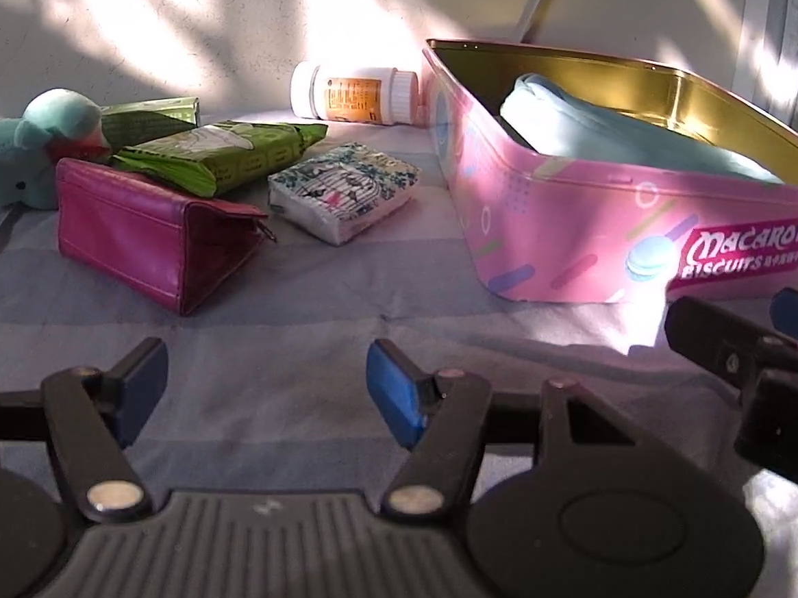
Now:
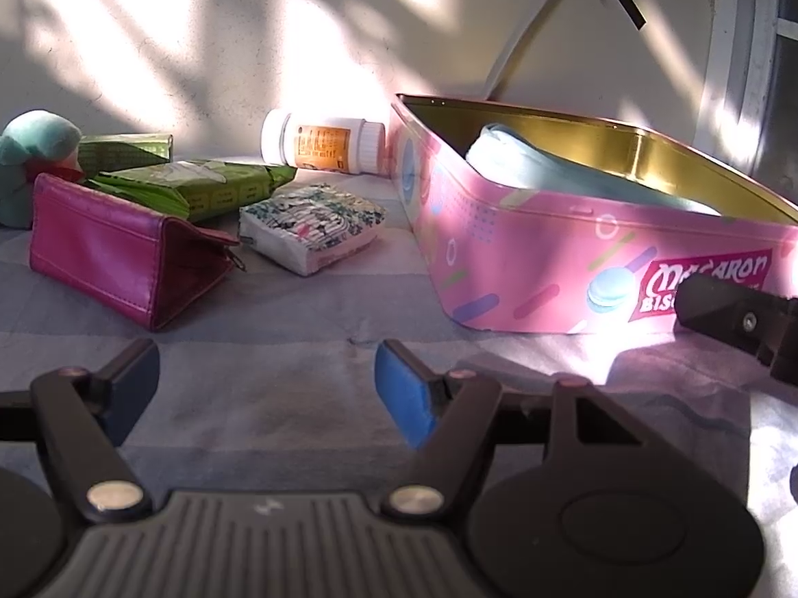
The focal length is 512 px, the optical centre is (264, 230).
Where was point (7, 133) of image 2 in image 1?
[26, 116]
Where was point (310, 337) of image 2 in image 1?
[341, 315]
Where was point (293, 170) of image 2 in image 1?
[324, 127]
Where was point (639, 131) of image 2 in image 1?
[678, 72]
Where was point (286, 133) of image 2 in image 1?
[316, 86]
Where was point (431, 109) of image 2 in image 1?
[463, 55]
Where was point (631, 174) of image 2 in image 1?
[671, 117]
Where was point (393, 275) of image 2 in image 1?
[427, 241]
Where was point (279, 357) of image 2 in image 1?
[309, 339]
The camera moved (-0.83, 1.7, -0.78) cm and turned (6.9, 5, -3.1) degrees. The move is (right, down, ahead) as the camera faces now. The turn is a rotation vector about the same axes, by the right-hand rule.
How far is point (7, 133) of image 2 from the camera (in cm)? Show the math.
Match in image 1: (26, 116)
Lens distortion: too large to triangulate
Estimated depth ≈ 29.9 cm
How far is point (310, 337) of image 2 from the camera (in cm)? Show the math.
Match in image 1: (341, 315)
Lens distortion: small
Corrected for the turn = (341, 315) rotated by (-6.9, -5, 3.1) degrees = (291, 382)
Disparity in y = 382 - 337 = 45 px
Pixels from centre = 382 - 230 = 152 px
Depth = (focal length · move down - pixels from centre · move ahead) / disparity = (512 · 1.7 - 152 · (-0.78)) / 45 = (870.4 - (-118.56)) / 45 = 988.96 / 45 = 22.0 cm
